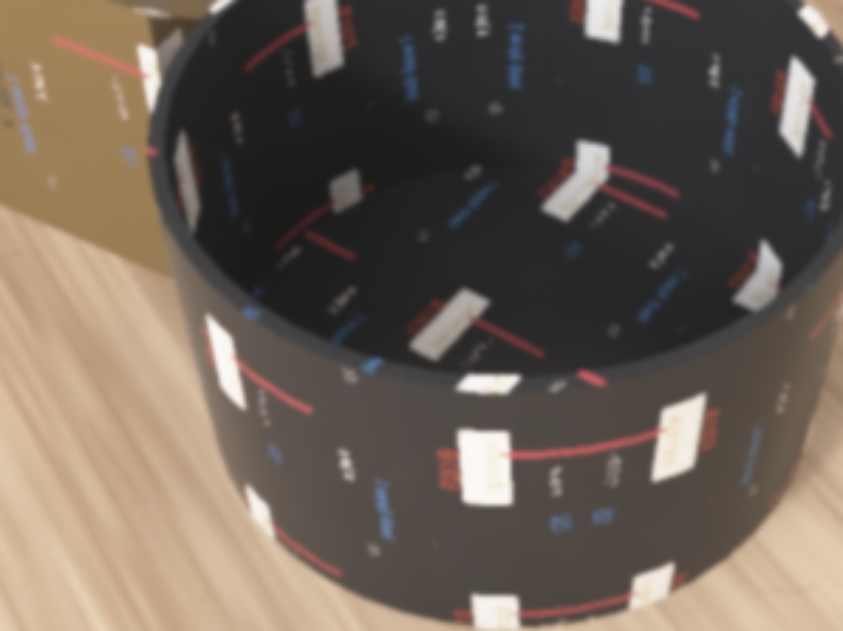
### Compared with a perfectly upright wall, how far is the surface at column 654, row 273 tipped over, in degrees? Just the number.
90

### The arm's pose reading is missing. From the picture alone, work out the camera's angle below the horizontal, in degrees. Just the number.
48

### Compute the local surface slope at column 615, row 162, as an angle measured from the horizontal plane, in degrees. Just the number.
86

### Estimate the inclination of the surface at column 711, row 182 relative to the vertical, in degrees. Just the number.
3

